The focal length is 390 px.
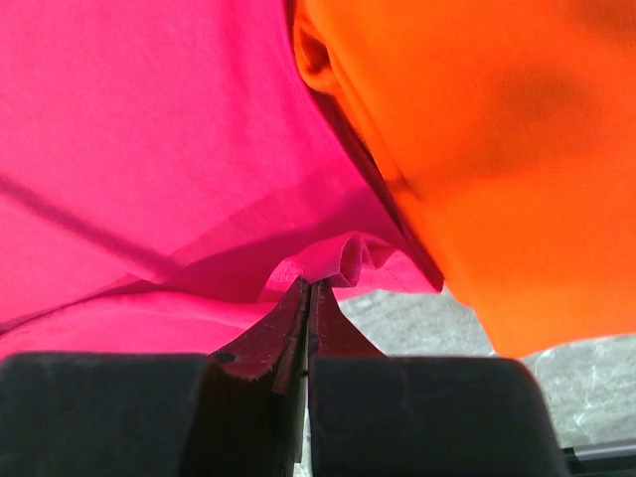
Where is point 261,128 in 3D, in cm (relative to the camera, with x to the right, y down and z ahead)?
(-3.0, -5.1, 18.3)

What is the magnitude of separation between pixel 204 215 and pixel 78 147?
75 mm

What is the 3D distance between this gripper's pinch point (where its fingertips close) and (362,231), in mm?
58

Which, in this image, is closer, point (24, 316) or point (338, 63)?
point (338, 63)

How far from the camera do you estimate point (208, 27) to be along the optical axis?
16.3 centimetres

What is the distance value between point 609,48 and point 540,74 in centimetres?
2.0

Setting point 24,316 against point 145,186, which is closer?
point 145,186

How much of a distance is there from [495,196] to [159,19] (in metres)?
0.156

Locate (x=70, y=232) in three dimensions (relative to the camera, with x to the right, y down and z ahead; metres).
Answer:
(-0.160, -0.003, 0.243)

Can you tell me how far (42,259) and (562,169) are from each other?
12.07 inches

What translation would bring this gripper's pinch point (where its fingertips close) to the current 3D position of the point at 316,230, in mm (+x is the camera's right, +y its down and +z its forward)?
(0, -22, 60)

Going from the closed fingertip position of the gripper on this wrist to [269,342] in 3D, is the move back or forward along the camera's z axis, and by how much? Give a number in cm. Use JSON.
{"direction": "back", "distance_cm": 6.5}

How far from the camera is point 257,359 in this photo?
0.073 m

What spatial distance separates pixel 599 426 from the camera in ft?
0.895

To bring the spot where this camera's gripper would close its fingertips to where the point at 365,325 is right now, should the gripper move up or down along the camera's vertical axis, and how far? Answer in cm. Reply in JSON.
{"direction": "down", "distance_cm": 3.9}

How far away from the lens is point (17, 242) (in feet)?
0.843

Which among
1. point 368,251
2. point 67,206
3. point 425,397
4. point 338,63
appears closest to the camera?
point 425,397

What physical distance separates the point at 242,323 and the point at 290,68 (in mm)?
159

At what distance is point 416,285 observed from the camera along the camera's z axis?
19.7cm

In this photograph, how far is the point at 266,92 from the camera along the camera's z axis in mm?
174

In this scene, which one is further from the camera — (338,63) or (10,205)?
(10,205)

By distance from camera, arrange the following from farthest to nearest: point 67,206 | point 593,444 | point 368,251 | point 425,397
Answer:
point 593,444 > point 67,206 > point 368,251 > point 425,397

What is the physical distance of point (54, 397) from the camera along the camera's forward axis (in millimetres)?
32

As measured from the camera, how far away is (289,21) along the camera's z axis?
0.144m

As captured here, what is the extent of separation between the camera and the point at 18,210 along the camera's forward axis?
239mm

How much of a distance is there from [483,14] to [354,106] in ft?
0.165

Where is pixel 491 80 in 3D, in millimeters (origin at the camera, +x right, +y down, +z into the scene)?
(54, -51, 127)
